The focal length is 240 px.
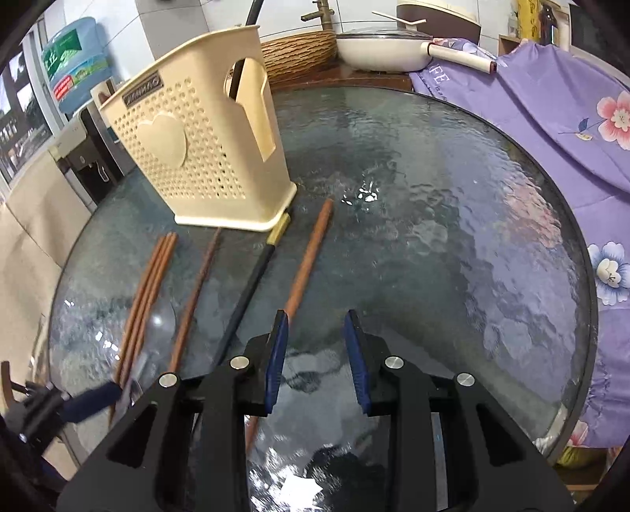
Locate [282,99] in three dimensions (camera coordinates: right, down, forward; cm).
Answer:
(-7.3, -35.0, 46.2)

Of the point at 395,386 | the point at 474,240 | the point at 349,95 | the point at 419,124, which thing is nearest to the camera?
the point at 395,386

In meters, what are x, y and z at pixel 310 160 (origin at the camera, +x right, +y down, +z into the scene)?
(-0.005, -0.106, 0.260)

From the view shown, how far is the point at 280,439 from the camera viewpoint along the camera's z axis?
10.5 cm

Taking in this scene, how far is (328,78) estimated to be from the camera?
523mm

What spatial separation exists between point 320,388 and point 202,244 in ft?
0.533

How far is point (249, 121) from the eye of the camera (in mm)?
138

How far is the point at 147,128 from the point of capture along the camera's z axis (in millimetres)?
131

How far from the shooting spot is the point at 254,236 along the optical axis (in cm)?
20.0

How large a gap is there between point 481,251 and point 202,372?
217mm

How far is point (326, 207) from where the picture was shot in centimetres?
20.4

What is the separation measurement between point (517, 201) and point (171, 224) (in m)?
0.371

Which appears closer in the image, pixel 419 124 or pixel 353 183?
pixel 353 183

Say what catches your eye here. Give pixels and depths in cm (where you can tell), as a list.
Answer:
- water dispenser (75, 71)
- wicker basket (299, 51): 50.0 cm
- white pan (382, 49)
- purple flowered cloth (551, 118)
- brown chopstick (309, 256): 17.6 cm

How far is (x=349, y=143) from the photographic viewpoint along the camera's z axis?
0.273m

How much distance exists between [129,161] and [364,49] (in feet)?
2.835

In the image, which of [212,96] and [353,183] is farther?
[353,183]

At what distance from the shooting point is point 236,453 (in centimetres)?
4.2
